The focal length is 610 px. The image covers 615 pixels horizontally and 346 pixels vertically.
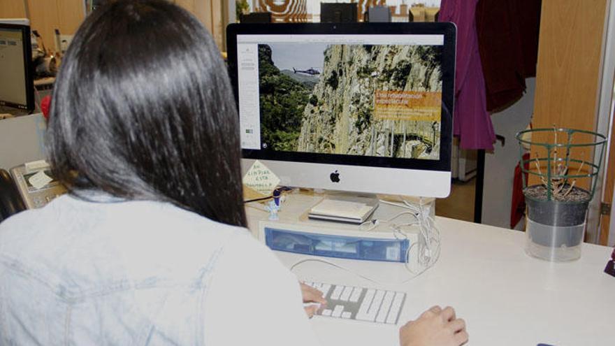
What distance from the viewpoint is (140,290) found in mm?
674

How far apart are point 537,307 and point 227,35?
0.97 meters

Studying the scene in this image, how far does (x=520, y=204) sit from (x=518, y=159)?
0.81ft

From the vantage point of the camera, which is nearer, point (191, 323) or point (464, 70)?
point (191, 323)

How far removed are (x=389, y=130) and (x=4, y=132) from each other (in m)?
1.02

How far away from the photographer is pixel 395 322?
1163mm

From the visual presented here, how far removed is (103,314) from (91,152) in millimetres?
187

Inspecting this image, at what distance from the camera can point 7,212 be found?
52.5 inches

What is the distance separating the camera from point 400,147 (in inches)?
57.6

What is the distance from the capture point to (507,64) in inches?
109

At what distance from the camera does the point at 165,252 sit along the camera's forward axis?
0.68m

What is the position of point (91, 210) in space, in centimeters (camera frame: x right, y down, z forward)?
(-25, 4, 71)

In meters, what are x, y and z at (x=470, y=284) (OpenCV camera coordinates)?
(0.36, 0.24, 1.32)

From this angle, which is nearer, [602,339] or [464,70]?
[602,339]

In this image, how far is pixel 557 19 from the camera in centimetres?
244

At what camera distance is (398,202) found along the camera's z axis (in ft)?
5.33

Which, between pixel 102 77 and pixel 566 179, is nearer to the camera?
pixel 102 77

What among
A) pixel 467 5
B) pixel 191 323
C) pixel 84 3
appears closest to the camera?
pixel 191 323

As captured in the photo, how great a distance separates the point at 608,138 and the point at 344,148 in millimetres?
1496

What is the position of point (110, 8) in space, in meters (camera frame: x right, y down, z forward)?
(-0.24, -0.20, 0.74)

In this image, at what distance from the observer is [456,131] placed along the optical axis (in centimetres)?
297

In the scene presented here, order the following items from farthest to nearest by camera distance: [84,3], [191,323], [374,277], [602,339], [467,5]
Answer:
[84,3] > [467,5] > [374,277] > [602,339] > [191,323]

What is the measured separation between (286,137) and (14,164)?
749mm
